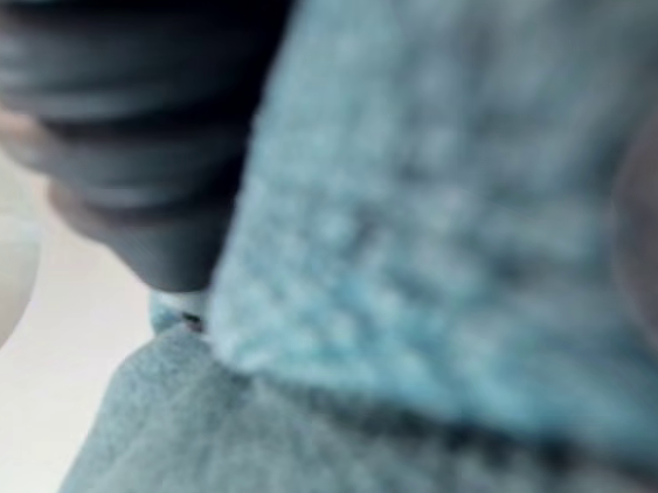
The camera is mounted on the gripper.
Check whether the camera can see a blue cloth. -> Yes
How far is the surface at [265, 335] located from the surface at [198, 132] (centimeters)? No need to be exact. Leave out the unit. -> 4
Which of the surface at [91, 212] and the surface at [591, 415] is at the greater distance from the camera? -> surface at [91, 212]
